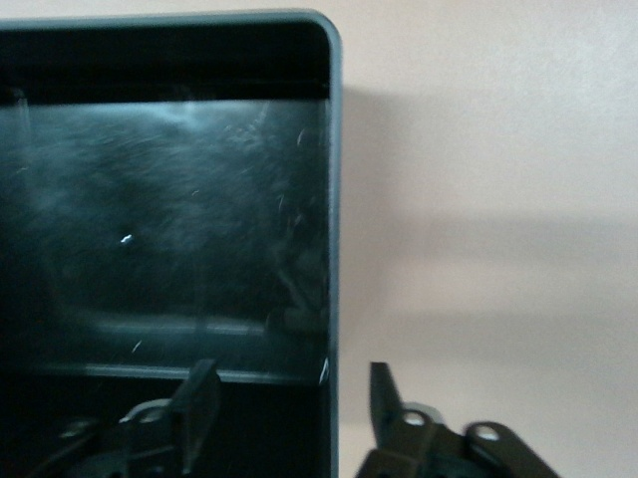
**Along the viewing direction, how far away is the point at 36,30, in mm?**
146 millimeters

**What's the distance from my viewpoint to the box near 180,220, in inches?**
10.1 inches

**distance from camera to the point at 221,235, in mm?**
259 millimeters

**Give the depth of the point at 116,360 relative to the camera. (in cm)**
28.6 centimeters

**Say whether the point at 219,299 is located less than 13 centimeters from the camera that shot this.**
no

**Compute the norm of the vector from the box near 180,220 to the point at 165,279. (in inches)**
1.8 inches

